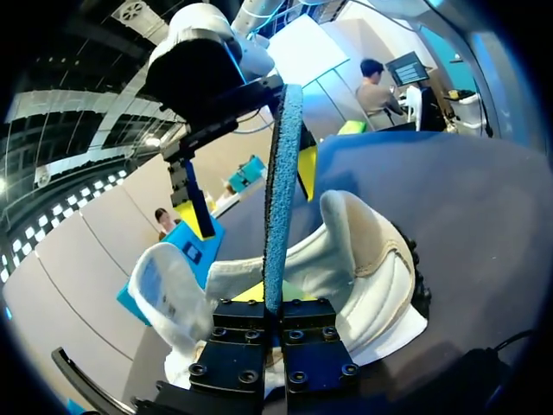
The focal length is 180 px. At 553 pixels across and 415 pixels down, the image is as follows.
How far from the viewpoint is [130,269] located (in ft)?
4.770

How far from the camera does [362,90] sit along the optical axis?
1283mm

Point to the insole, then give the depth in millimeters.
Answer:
(282, 190), 62 millimeters

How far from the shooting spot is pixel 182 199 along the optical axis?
0.138 m

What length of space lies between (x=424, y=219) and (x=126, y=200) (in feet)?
8.727

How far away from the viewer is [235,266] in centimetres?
12.7

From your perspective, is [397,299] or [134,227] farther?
[134,227]

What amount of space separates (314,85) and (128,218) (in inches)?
106.48

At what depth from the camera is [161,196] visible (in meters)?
2.159

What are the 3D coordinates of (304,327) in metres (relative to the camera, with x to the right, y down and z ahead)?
(0.014, 0.053, 0.071)

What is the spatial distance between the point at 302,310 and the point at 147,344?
533 millimetres

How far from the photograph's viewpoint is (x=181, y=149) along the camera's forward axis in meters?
0.146

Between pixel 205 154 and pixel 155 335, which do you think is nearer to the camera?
pixel 155 335

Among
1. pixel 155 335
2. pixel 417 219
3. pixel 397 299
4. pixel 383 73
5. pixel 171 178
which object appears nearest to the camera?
pixel 397 299

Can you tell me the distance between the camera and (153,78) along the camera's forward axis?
0.263 feet

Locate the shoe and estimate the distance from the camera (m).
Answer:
[364, 259], 0.091 m

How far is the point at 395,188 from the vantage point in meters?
0.242

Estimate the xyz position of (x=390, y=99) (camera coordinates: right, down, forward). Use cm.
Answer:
(104.0, -100.4, 116.3)

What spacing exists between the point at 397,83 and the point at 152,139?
273.91 inches
